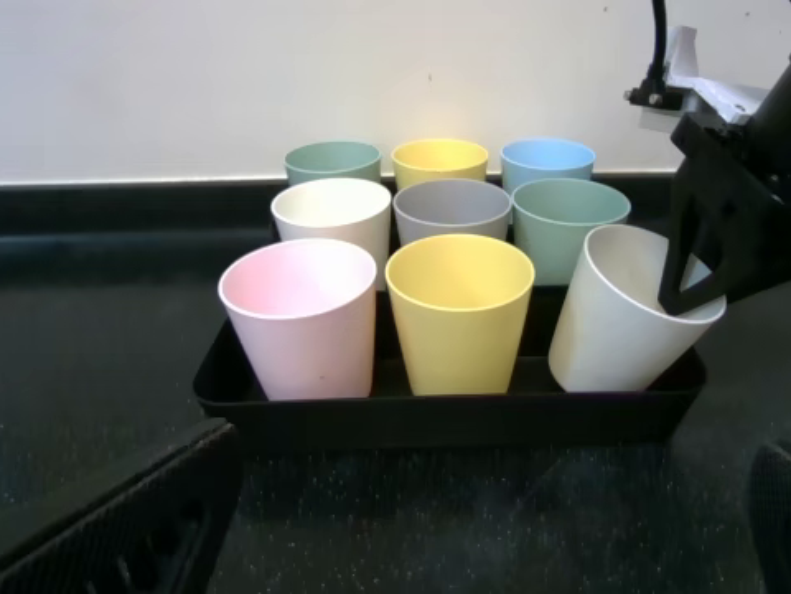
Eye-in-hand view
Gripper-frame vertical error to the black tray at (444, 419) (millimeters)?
It's 107 mm down.
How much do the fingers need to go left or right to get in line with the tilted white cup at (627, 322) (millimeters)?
That's 67 mm to the right.
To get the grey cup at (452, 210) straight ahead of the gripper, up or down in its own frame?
In the end effector's frame, pointing straight at the grey cup at (452, 210) requires the gripper to move down.
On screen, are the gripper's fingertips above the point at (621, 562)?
Yes.
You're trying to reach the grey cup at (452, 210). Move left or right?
Left, judging by the image.
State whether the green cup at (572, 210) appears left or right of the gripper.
Going by the photo, right.
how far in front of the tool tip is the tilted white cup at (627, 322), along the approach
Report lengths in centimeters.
16 cm in the pointing direction.
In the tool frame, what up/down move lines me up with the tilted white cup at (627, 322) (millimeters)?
Shift 51 mm down.
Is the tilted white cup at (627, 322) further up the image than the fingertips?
Yes.
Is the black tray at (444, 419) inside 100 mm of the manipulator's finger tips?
no
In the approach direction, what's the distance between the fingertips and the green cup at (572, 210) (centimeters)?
I'd say 32 cm.
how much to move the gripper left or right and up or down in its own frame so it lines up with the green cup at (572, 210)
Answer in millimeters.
Shift 58 mm to the right and 45 mm down.
